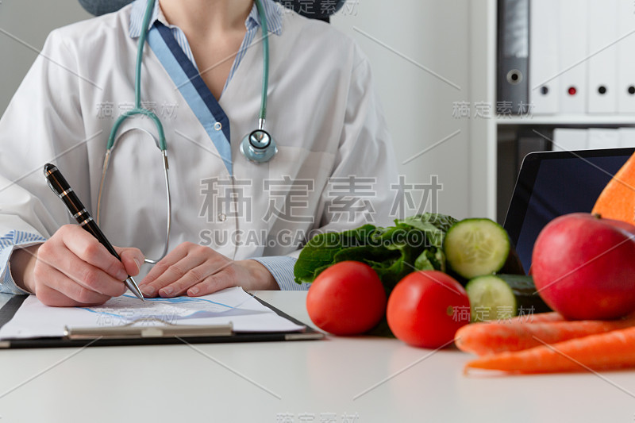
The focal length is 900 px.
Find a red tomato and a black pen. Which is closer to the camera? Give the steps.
Red tomato: pixel (427, 309), depth ≈ 64.2 cm
Black pen: pixel (82, 215), depth ≈ 84.1 cm
Compare the depths: 64.2 < 84.1
Closer to the camera: red tomato
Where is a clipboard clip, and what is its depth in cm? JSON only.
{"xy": [148, 330], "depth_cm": 69.5}
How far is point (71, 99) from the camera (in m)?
1.237
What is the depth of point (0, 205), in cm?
102.6
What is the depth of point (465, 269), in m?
0.671
